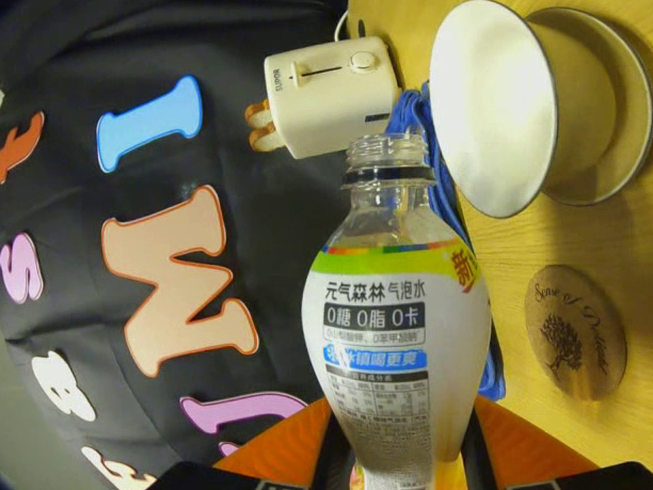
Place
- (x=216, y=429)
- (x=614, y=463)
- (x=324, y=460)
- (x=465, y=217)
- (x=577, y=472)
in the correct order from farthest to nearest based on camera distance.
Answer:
(x=216, y=429), (x=465, y=217), (x=614, y=463), (x=324, y=460), (x=577, y=472)

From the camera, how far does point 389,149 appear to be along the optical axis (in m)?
0.09

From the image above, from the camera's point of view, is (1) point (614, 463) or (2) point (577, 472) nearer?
(2) point (577, 472)

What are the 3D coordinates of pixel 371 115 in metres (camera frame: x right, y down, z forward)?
(0.045, -0.171, 0.368)

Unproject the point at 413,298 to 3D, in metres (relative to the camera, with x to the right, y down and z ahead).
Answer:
(0.020, 0.014, 0.078)

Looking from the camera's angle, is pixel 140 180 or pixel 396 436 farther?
pixel 140 180

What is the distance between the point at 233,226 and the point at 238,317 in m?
0.20

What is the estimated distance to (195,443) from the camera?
0.64m

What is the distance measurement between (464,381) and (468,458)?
0.112 feet

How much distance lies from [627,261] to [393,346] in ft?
0.38

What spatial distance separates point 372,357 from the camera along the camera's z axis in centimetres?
7.8

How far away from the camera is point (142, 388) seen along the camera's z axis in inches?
25.70

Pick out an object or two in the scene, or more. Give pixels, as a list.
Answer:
- round cork coaster (575, 332)
- white porcelain teacup (510, 103)

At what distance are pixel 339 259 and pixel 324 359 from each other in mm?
31

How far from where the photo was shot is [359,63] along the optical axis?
33.4 cm

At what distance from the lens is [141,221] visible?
0.69 m

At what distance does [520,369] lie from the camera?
24.1 centimetres

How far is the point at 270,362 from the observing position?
0.64 meters
